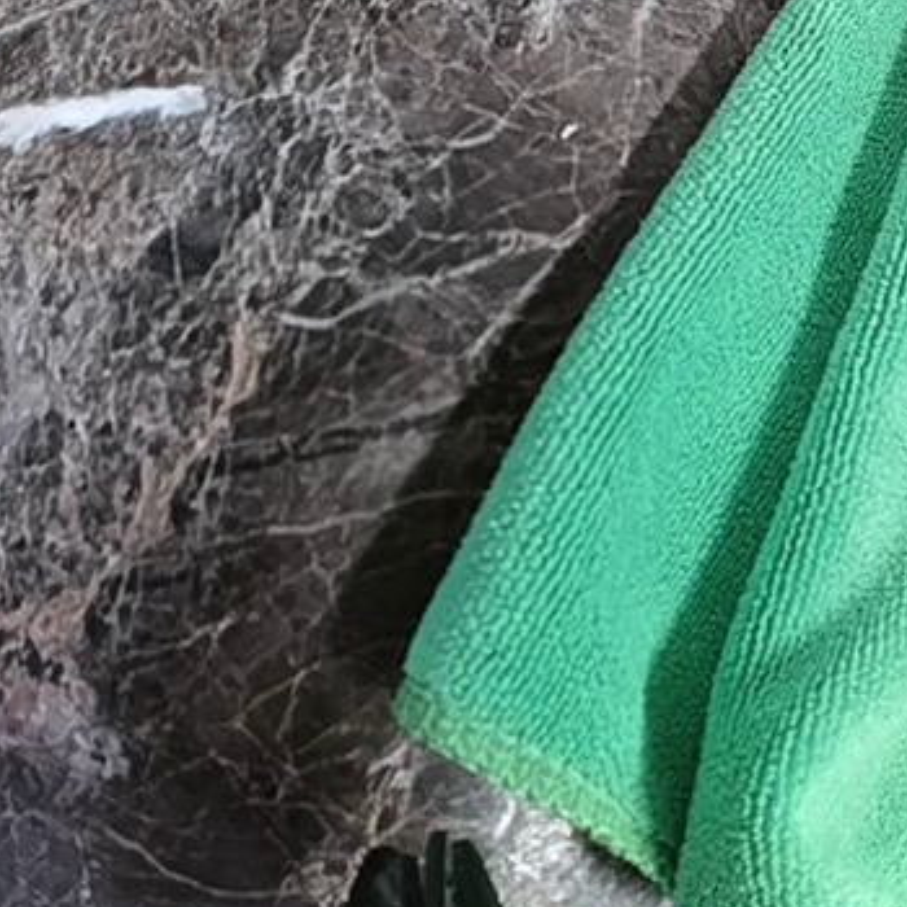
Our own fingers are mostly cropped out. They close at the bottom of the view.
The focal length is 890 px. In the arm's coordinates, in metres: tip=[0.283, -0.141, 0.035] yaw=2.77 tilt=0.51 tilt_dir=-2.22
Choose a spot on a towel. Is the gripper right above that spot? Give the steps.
Towel: pixel (848, 597)
Going straight down, the gripper lands at: (397, 806)
Offset right in the image ≈ 0.056 m
Offset up in the image ≈ 0.029 m
Image right, in the arm's axes = (cos(yaw), sin(yaw)) = (cos(2.77), sin(2.77)) = (-0.932, 0.363)
Image up, in the arm's axes = (-sin(yaw), cos(yaw)) = (-0.363, -0.932)
Move = offset right * image right + offset up * image up = 0.056 * (-0.932, 0.363) + 0.029 * (-0.363, -0.932) = (-0.063, -0.007) m
Target = tip + move = (0.283, -0.141) + (-0.063, -0.007) = (0.220, -0.148) m
Length of the move = sqrt((-0.063)^2 + (-0.007)^2) = 0.063 m
Lined up (within 0.02 m)? 0.063 >= 0.02, so no
